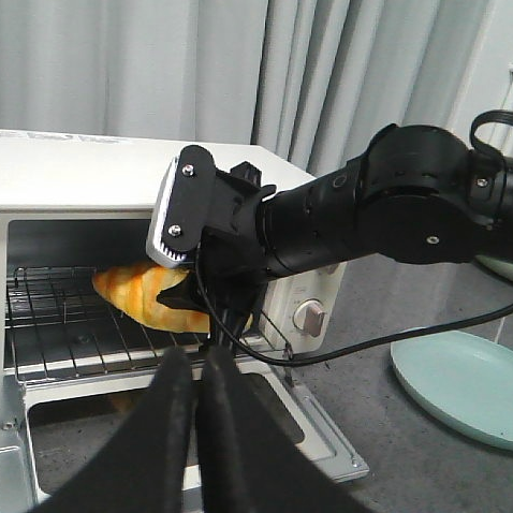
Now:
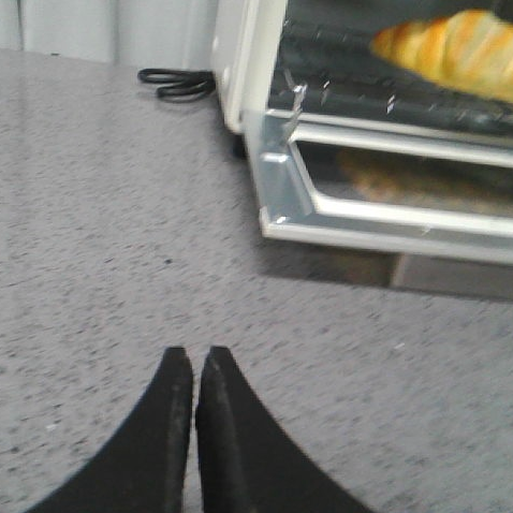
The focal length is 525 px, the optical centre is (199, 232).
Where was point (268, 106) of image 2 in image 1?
[5, 367]
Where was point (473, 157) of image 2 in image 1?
hidden
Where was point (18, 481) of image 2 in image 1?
out of view
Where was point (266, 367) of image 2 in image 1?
out of view
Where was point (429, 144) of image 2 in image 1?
[144, 373]
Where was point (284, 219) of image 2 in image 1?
out of view
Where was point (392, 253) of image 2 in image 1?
out of view
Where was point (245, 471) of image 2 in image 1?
on the gripper
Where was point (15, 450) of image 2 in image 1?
out of view
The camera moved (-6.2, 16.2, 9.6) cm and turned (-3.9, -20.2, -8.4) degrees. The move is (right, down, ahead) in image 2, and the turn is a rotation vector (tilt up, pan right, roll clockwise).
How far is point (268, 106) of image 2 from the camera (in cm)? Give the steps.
Match in image 1: (5, 367)
Lens distortion: small
With the camera's turn undone = (5, 367) rotated by (3.9, 20.2, 8.4) degrees = (185, 307)
Parallax in y = 307 - 106 = 201 px
Pixels from centre = 307 - 232 = 75 px
Depth = (focal length * move down - pixels from centre * move ahead) / parallax = (525 * 16.2 - 75 * 9.6) / 201 = (8505 - 720) / 201 = 7785 / 201 = 38.7 cm
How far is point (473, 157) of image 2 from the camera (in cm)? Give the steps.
Match in image 1: hidden, so can't triangulate
Depth: about 37.5 cm
